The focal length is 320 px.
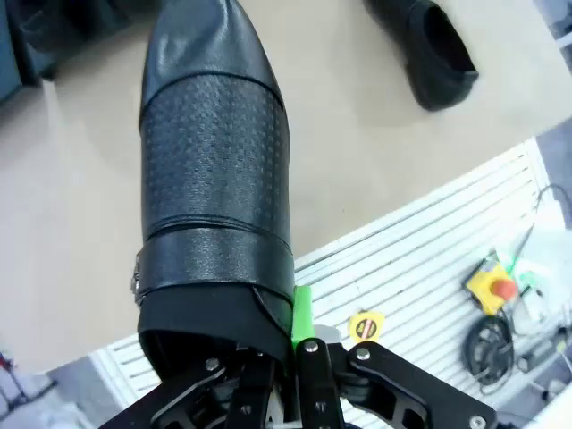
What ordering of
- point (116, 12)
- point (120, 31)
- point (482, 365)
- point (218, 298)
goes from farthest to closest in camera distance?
point (482, 365) → point (120, 31) → point (116, 12) → point (218, 298)

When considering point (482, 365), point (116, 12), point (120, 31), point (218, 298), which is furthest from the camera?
point (482, 365)

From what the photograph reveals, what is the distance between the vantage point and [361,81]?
40.1cm

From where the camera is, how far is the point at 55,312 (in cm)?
37.4

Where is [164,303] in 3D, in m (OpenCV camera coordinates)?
(-0.041, 0.028, 0.100)

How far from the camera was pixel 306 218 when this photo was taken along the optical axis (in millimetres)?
404

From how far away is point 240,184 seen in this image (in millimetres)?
115

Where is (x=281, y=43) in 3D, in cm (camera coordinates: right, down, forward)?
(-1.0, -23.5, 38.8)

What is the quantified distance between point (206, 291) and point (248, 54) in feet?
0.320

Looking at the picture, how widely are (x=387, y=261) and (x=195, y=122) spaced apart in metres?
0.503

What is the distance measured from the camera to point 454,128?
0.417 m

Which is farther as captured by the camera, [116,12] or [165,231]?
[116,12]

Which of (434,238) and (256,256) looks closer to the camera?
(256,256)

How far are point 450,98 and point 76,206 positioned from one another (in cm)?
50.8

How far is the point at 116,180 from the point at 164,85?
0.310 metres

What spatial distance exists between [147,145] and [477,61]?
1.707 feet

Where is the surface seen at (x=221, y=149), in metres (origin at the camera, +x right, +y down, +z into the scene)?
(-0.025, -0.026, 0.115)

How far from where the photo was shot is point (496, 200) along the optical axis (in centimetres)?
57.3

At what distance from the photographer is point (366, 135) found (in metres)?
0.406

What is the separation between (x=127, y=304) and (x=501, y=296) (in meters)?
0.605

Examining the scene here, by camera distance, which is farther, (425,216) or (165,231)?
(425,216)

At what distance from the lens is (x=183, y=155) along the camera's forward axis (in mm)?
113

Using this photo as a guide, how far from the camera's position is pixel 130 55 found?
0.369 m
